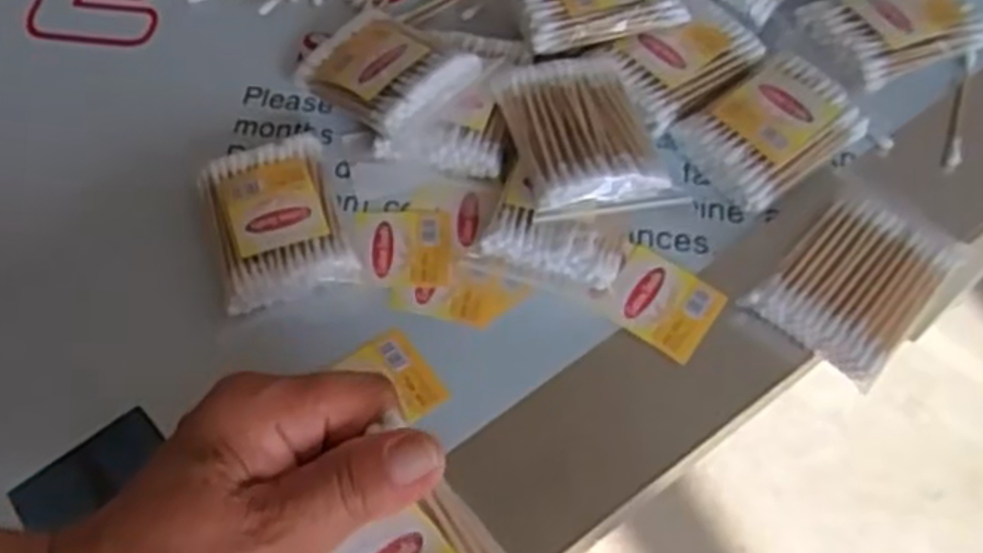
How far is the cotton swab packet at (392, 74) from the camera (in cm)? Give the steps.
Endpoints: (336, 31), (451, 109)
Real span ≈ 6.6 cm
Span in the image = √((451 - 336)² + (109 - 31)²) = 139 px
Focal length ≈ 970 px
Depth = focal length × real span / span in the image = 970 × 6.6 / 139 = 46.1 cm
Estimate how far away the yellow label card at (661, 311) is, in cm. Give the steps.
Endpoints: (616, 276), (708, 332)
Real span ≈ 4.5 cm
Span in the image = √((708 - 616)² + (332 - 276)²) = 108 px
Depth = focal length × real span / span in the image = 970 × 4.5 / 108 = 40.4 cm
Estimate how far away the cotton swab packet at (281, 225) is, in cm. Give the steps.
Endpoints: (242, 151), (289, 299)
Real span ≈ 6.8 cm
Span in the image = √((289 - 242)² + (299 - 151)²) = 155 px
Depth = focal length × real span / span in the image = 970 × 6.8 / 155 = 42.6 cm
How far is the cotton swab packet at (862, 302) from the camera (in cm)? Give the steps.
Endpoints: (899, 211), (805, 350)
Real span ≈ 7.1 cm
Span in the image = √((899 - 805)² + (350 - 211)²) = 168 px
Depth = focal length × real span / span in the image = 970 × 7.1 / 168 = 41.0 cm
